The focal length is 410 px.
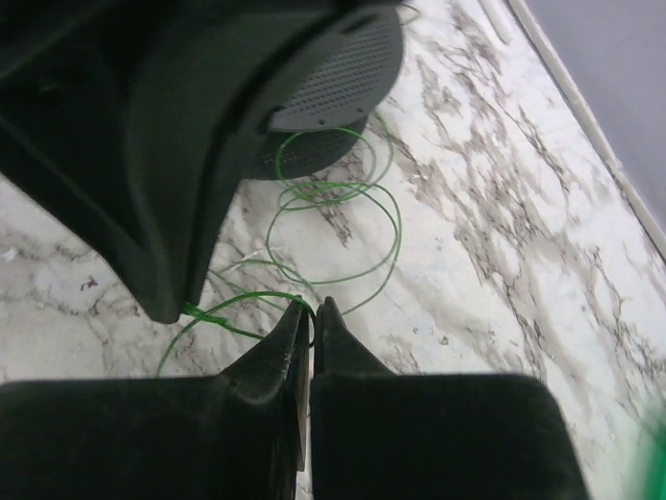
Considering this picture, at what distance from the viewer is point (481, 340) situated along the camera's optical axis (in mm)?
321

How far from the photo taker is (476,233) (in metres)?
0.352

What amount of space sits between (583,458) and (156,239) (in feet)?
1.189

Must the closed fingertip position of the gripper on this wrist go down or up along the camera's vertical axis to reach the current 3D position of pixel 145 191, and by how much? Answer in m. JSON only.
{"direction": "up", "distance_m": 0.032}

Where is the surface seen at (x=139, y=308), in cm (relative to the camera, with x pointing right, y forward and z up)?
(-12.0, 24.9, -3.4)

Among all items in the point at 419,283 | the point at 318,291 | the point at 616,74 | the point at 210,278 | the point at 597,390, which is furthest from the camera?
the point at 616,74

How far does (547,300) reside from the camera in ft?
1.165

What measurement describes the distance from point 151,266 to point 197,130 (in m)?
0.054

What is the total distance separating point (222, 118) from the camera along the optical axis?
0.086 meters

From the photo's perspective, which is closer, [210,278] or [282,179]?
[210,278]

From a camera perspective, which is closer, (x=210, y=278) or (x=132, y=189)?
(x=132, y=189)

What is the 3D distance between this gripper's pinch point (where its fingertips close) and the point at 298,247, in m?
0.150

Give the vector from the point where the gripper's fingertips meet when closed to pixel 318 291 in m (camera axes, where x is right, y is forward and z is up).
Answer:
(-0.006, 0.141, -0.008)

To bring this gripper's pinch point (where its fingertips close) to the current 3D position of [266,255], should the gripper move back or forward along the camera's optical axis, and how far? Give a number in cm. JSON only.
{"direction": "forward", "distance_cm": 13.7}

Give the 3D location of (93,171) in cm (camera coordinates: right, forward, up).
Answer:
(-6.0, 9.9, 2.0)

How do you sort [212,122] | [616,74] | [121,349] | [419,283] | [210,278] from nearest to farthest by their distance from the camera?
[212,122] < [121,349] < [210,278] < [419,283] < [616,74]

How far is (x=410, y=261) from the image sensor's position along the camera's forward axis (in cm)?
32.2

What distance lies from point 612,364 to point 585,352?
0.100ft

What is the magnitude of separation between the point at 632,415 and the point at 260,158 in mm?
376

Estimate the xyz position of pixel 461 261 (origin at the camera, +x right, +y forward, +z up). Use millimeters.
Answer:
(104, 338, -7)

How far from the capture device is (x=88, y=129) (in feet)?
0.305

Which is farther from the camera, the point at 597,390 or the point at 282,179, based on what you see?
the point at 597,390

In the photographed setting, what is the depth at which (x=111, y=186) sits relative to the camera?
101mm

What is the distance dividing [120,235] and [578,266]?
392 millimetres

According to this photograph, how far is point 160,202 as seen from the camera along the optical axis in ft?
0.290

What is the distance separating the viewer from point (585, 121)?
1.501 feet

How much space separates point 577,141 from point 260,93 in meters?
0.461
